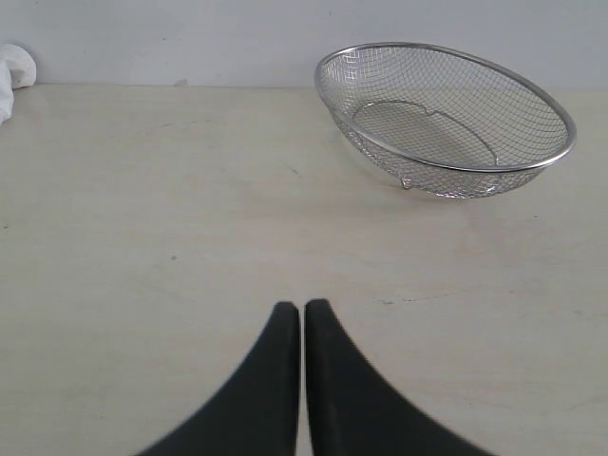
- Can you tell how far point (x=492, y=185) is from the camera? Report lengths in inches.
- 15.4 in
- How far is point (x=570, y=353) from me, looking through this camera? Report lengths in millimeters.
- 314 mm
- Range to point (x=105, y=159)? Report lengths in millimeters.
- 518 mm
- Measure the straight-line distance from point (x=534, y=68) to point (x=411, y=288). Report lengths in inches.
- 16.6 in
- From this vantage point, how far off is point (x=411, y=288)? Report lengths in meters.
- 0.360 m
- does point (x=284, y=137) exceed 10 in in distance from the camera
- Yes
